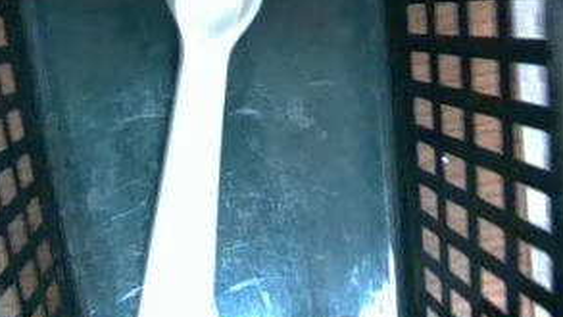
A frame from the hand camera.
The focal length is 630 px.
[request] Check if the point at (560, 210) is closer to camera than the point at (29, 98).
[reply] yes
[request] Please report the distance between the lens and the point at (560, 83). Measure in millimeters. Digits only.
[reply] 124
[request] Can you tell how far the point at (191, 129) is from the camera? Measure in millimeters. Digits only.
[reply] 181
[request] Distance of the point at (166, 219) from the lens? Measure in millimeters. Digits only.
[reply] 187
